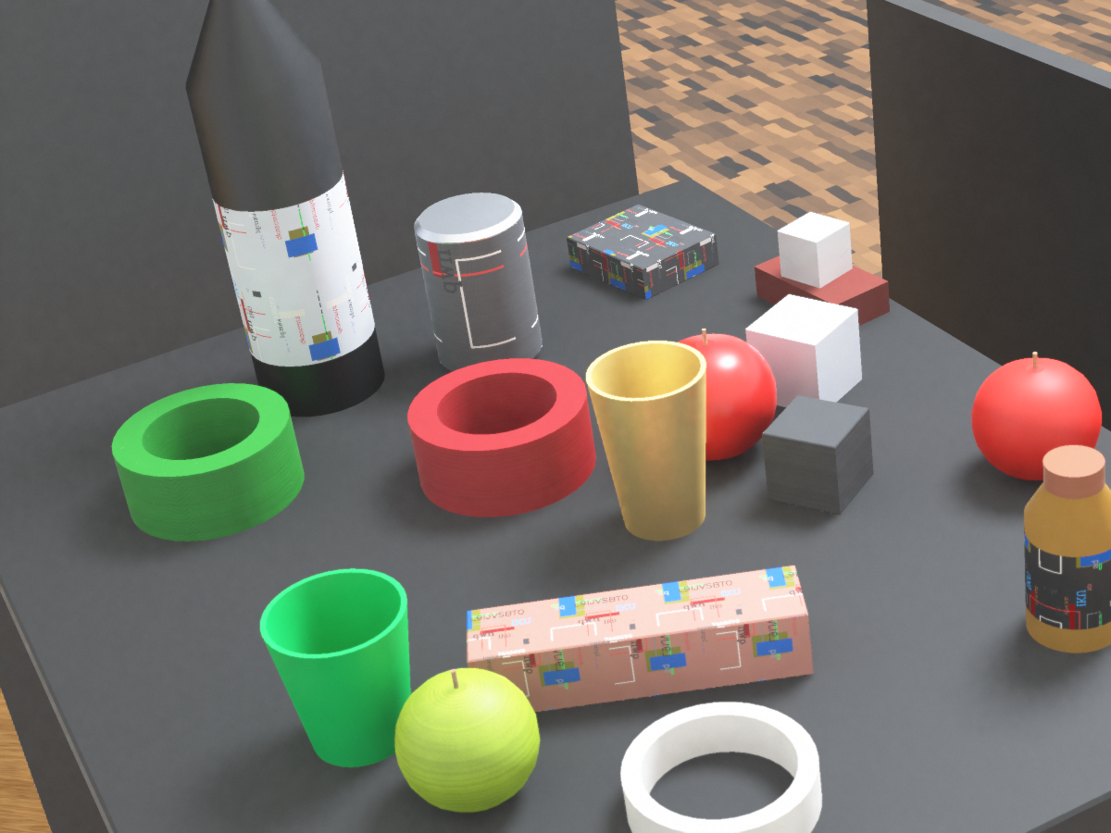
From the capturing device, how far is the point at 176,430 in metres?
1.275

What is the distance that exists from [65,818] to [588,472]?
75.3cm

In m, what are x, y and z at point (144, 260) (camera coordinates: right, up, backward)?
(-0.326, 0.124, -1.545)

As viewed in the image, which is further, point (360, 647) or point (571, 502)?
point (571, 502)

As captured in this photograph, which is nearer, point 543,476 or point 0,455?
point 543,476

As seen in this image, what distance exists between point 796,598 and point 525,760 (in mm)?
173

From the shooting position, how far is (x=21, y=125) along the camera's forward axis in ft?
4.783

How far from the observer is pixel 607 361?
113.8cm

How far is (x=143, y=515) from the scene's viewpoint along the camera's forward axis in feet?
4.013

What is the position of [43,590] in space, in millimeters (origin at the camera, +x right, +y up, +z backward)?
(-314, -106, -1192)

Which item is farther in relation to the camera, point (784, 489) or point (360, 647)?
point (784, 489)

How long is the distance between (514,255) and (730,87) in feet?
10.045

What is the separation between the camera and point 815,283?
1345 millimetres

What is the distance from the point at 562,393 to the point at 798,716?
304 millimetres

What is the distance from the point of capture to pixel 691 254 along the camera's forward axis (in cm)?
142.8

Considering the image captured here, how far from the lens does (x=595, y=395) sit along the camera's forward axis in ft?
3.623

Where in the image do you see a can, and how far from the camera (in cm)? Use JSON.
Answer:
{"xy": [478, 279], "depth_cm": 130.6}

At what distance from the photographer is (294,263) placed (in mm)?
1276
